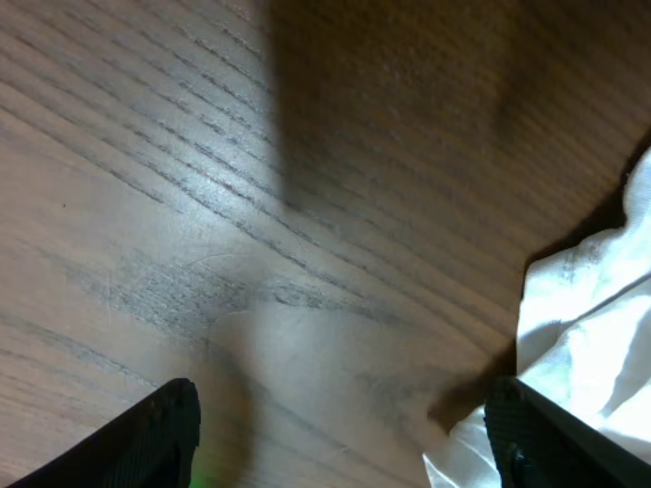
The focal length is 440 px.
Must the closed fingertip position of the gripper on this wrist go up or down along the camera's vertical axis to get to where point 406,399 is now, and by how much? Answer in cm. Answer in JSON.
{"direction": "down", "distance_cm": 3.1}

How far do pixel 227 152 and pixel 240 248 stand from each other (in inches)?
1.30

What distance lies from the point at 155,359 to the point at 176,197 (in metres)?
0.07

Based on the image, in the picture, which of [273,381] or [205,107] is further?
[273,381]

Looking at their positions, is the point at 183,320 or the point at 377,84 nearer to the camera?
the point at 377,84

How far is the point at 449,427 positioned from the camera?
19.0 centimetres

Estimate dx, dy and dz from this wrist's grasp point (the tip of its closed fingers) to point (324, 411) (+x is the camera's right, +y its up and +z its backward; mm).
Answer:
(-3, -37, -90)

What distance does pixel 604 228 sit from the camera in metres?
0.14

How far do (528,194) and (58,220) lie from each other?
0.15 m

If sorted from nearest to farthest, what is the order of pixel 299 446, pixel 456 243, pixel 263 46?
1. pixel 263 46
2. pixel 456 243
3. pixel 299 446

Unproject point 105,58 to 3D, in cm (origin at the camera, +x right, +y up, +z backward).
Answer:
(-6.0, 5.1, -12.2)

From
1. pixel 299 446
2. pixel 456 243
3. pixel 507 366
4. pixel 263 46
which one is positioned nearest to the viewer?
pixel 263 46

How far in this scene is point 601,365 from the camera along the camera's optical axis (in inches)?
6.06

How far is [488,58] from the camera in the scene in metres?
0.12

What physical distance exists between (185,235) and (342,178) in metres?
0.06

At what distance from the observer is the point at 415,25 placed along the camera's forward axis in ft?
0.38

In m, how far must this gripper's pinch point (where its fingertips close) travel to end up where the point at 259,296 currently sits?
0.07

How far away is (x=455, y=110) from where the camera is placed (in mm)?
127

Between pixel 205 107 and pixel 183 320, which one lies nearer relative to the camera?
pixel 205 107

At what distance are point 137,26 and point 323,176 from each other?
0.06 metres

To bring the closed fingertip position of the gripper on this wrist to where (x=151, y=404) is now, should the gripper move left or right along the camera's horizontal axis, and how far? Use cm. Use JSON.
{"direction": "left", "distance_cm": 3.4}

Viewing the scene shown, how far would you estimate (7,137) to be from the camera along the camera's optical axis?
0.13 m

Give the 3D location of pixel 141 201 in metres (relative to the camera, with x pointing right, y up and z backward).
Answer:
(-0.058, 0.014, -0.142)

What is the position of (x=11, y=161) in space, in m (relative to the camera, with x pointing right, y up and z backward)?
(-0.095, 0.025, -0.137)

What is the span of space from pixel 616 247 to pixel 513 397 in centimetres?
8.7

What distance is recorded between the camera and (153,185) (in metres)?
0.14

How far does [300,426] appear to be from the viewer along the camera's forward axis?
0.19 meters
